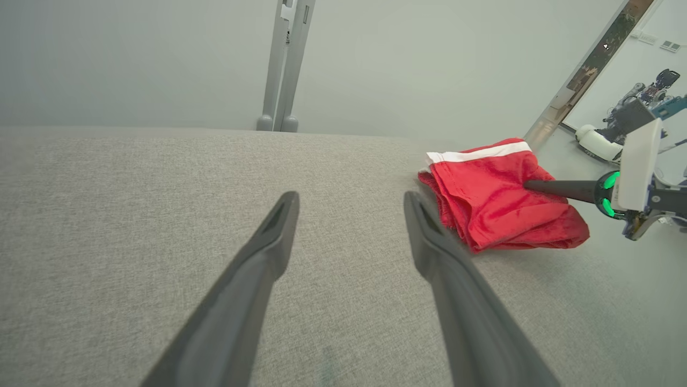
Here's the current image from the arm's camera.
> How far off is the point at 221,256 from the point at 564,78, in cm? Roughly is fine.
Roughly 151 centimetres.
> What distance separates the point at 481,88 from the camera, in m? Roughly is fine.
Roughly 0.95 metres.
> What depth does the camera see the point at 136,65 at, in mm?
Roughly 486 millimetres.
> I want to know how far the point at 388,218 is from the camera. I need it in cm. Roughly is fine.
Roughly 28 centimetres.
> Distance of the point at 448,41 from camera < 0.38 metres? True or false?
False.
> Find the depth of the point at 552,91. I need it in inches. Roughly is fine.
Roughly 45 inches.
